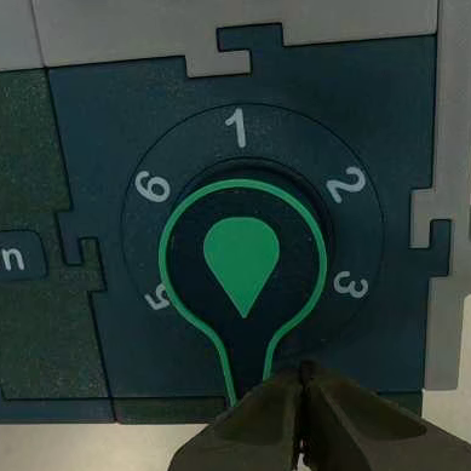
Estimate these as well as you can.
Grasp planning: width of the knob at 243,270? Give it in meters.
0.041 meters
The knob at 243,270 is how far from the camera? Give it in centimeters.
12.6 centimeters
